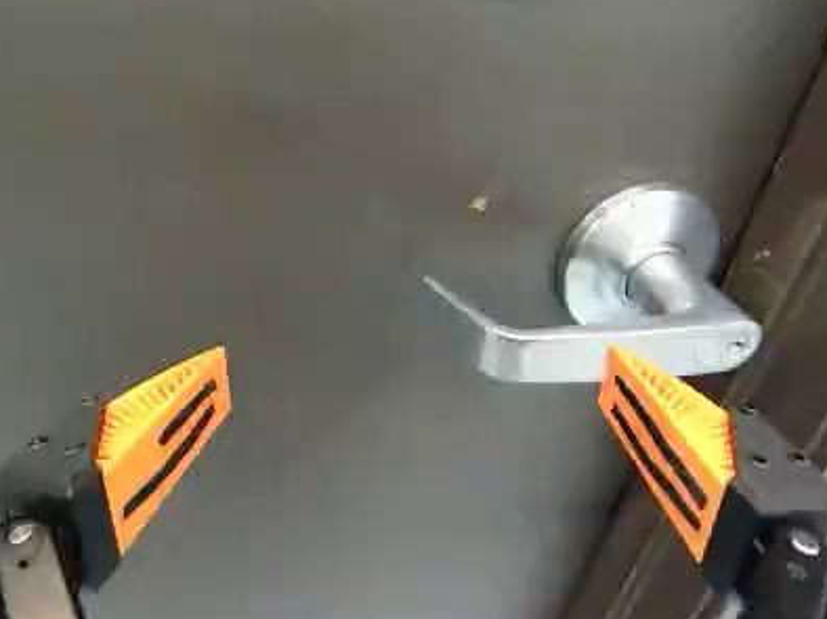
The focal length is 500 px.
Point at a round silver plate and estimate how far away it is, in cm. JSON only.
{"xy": [599, 248], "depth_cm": 24.8}
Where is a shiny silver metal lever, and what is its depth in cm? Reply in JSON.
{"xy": [542, 357], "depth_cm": 19.3}
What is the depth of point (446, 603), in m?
0.39
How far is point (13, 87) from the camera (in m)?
0.18
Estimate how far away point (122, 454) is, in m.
0.12
